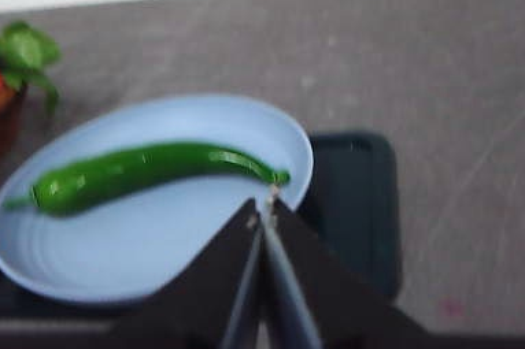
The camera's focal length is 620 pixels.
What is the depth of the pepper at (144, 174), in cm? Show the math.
Physical span ≈ 14.4 cm
Edges: (31, 190), (257, 159)
Span in pixels = √((257 - 31)² + (190 - 159)²) = 228 px
Depth = focal length × physical span / span in pixels = 620 × 14.4 / 228 = 39.2 cm
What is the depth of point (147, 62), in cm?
62.0
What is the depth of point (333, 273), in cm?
9.6
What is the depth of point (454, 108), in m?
0.456
